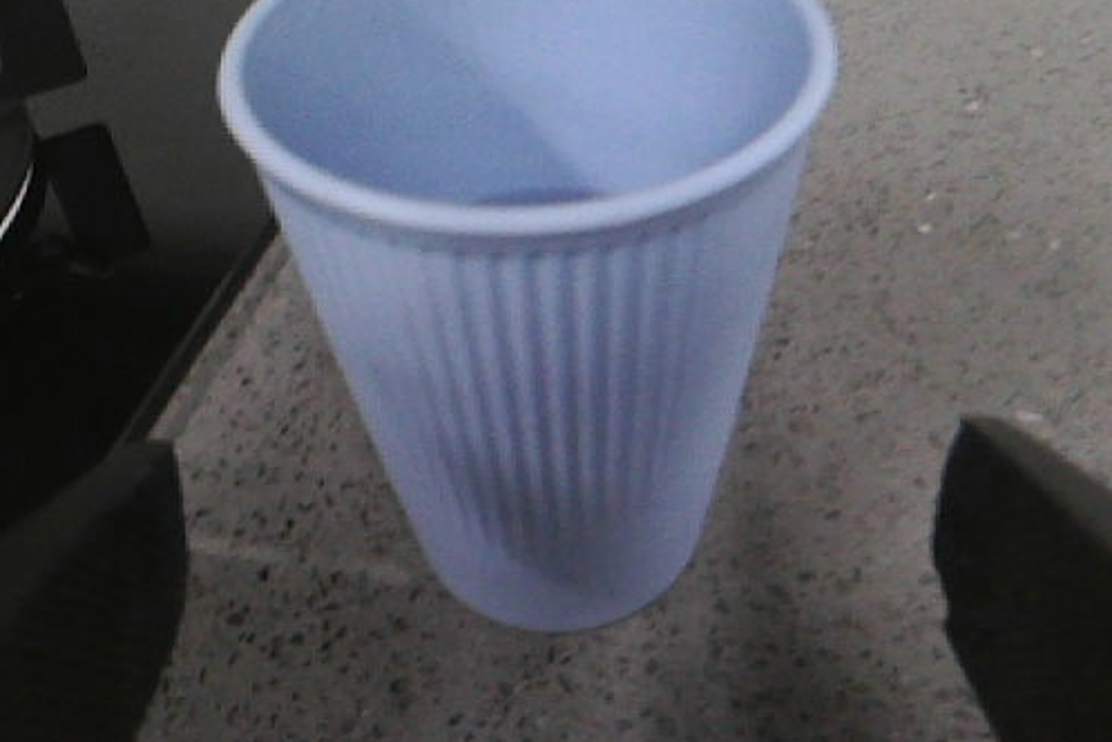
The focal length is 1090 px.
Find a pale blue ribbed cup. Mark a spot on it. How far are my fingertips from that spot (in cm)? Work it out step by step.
Where the fingertips would meet: pixel (575, 508), depth ≈ 11.7 cm
Pale blue ribbed cup: pixel (523, 124), depth ≈ 19.8 cm
Forward = object depth - fingertip depth = 19.8 - 11.7 = 8.1 cm
Right of the fingertips ≈ -0.9 cm
Down from the fingertips ≈ -4.8 cm
Total distance = sqrt(forward^2 + right^2 + down^2) = sqrt(8.1^2 + (-0.9)^2 + (-4.8)^2) = 9.5 cm
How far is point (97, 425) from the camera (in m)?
0.237
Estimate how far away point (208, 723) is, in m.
0.187
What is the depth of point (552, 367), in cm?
14.2
